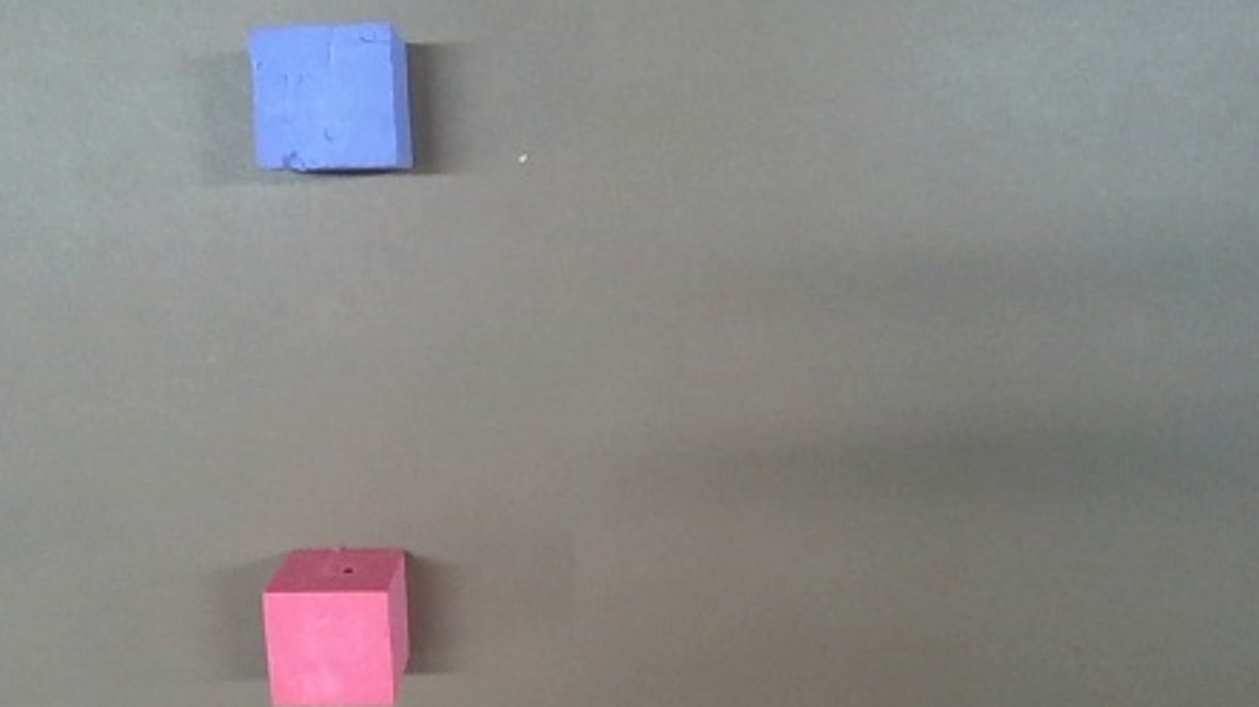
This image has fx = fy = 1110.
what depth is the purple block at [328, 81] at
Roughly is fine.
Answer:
~47cm
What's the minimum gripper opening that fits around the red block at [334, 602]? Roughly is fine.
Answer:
~7cm
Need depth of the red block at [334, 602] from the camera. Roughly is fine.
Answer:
~52cm
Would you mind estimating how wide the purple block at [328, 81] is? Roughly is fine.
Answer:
~7cm
